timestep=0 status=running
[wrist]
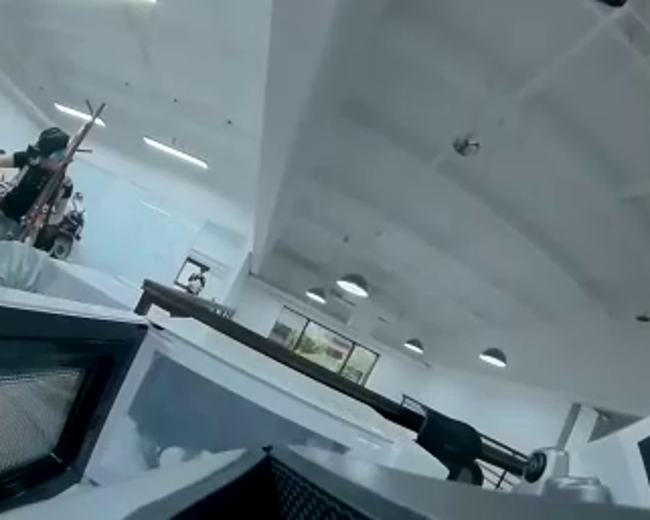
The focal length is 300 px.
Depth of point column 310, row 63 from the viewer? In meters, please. The distance between the camera and point column 310, row 63 comes out to 1.31 m.
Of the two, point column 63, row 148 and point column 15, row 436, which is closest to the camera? Comparing point column 63, row 148 and point column 15, row 436, the smaller distance from the camera belongs to point column 15, row 436.
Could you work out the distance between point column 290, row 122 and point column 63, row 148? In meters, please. Point column 290, row 122 and point column 63, row 148 are 1.29 m apart.
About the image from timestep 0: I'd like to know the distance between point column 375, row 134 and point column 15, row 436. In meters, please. The actual distance between point column 375, row 134 and point column 15, row 436 is close to 3.72 m.
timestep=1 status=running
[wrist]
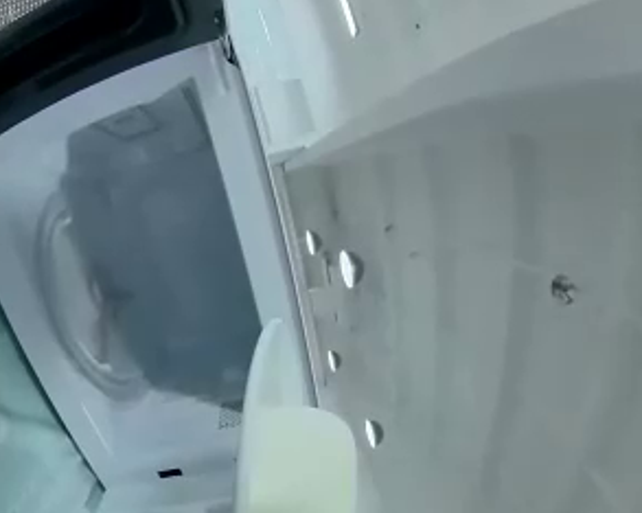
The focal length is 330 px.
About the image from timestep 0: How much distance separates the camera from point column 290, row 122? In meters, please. The distance from the camera to point column 290, row 122 is 1.76 m.
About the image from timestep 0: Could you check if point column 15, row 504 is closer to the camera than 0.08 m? Nope
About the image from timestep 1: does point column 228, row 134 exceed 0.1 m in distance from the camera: Yep
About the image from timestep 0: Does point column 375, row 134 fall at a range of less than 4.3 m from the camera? Yep
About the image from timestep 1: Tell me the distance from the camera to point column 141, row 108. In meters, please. Relative to the camera, point column 141, row 108 sits at a depth of 0.22 m.
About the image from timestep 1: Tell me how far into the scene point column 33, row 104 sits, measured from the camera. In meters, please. The distance between the lens and point column 33, row 104 is 0.17 m.
